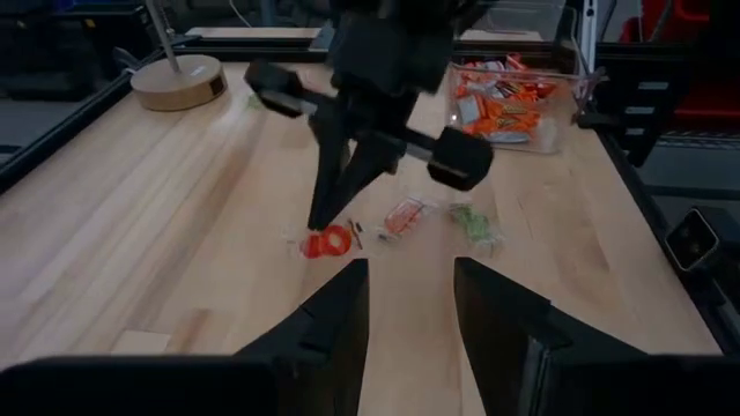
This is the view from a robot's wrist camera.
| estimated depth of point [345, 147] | 0.274 m |
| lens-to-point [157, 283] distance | 0.339 m |
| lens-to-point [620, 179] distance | 0.427 m |
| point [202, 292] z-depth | 0.331 m |
